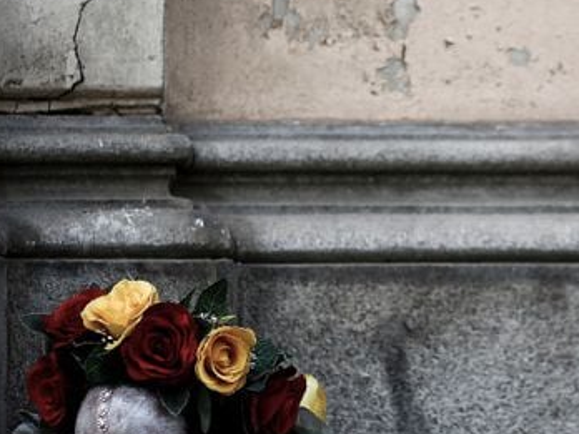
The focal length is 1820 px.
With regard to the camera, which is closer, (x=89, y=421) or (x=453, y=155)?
(x=89, y=421)

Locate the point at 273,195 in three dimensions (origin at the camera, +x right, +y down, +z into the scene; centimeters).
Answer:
(-4, -5, 437)

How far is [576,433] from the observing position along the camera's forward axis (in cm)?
416

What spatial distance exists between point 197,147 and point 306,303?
449 mm

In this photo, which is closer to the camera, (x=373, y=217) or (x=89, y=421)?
(x=89, y=421)

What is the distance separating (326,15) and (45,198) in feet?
2.66

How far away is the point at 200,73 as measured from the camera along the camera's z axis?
4.46 m

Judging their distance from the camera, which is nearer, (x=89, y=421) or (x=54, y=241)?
(x=89, y=421)

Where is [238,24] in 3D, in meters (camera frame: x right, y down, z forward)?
(-0.12, -0.47, 4.47)

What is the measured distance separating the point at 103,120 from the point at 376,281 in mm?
733

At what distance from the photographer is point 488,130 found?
4366mm

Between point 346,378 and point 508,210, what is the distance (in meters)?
0.56

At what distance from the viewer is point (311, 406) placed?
354 centimetres

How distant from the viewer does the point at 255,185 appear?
14.4ft

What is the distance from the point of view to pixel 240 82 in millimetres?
4460

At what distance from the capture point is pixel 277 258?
14.0ft

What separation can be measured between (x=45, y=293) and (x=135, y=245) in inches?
8.8

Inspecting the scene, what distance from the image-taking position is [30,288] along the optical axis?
411 centimetres

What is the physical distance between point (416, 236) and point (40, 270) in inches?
33.8

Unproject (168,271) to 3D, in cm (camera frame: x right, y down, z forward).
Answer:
(-27, 12, 410)

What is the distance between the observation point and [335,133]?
437cm
